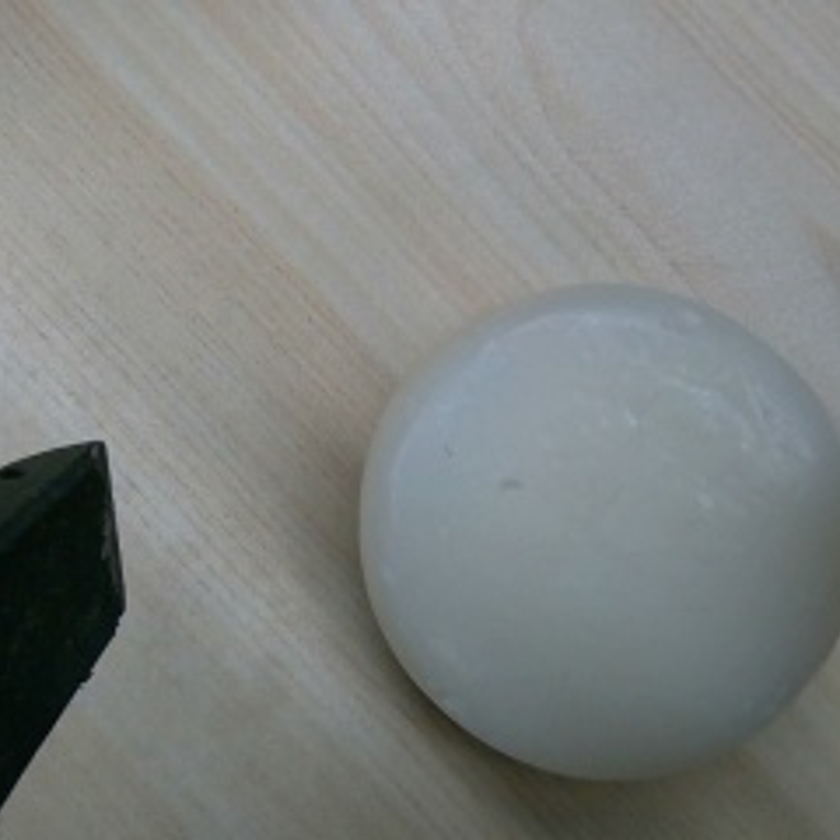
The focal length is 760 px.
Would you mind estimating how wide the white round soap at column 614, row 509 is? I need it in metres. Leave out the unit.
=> 0.063
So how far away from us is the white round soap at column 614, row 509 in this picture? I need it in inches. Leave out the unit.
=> 3.7
